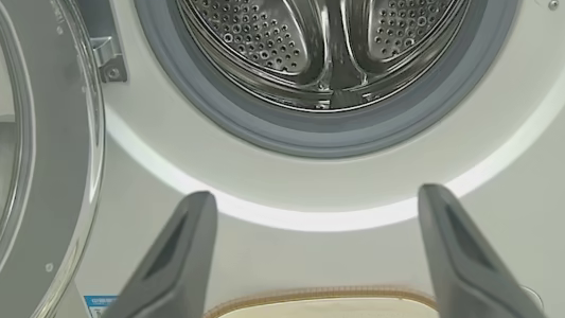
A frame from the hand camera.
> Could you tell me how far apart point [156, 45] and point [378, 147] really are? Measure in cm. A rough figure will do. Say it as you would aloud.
twenty-four centimetres
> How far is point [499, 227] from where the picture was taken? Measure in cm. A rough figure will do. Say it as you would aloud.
fifty-four centimetres
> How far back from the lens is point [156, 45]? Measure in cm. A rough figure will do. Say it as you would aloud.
forty-eight centimetres
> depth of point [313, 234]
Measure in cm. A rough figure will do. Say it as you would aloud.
fifty-six centimetres
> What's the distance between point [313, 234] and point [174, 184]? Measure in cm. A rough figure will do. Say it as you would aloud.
fifteen centimetres
